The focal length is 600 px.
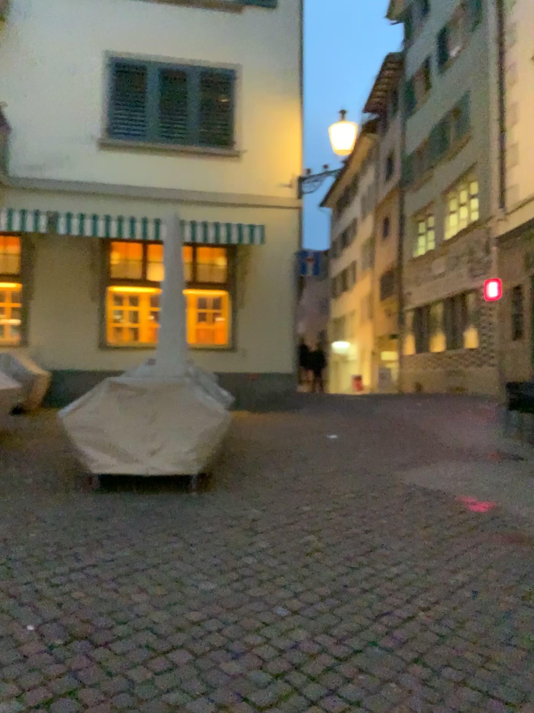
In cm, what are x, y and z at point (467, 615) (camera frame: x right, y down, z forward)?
(101, 134, 300)

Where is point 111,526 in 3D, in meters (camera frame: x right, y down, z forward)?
(-1.03, 1.18, 3.98)

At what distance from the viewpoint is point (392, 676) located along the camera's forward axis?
7.99 feet

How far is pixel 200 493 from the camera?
487 centimetres

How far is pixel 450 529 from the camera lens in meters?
4.38

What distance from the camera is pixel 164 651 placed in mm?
2529

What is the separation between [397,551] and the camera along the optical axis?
12.6 ft

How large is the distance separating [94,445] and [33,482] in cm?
56

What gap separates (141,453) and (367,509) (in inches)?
72.9

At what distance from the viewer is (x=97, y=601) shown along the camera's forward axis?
2.92 meters

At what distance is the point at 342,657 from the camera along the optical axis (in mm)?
2555

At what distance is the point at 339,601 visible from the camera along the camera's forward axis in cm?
308

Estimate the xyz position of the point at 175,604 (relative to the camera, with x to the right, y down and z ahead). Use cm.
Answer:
(-45, 126, 295)

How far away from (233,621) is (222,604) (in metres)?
0.17

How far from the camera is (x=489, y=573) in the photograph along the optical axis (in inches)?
140
